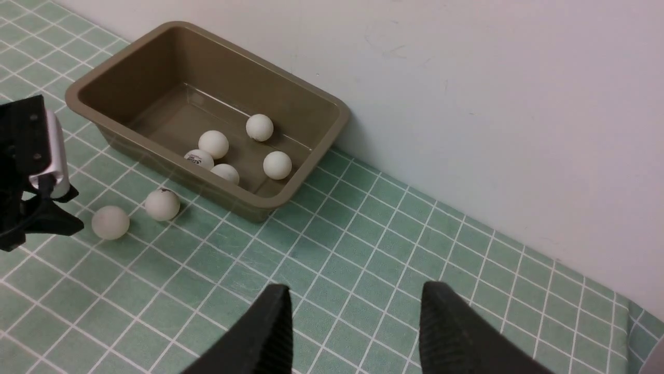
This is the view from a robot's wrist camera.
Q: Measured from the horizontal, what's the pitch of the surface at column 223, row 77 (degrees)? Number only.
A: 84
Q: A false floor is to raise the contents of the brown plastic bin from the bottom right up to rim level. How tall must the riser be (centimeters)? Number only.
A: 9.3
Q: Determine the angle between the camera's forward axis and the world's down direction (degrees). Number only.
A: 40
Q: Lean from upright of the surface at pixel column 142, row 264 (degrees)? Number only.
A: 90
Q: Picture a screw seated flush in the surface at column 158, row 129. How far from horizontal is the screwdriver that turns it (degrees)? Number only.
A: 89
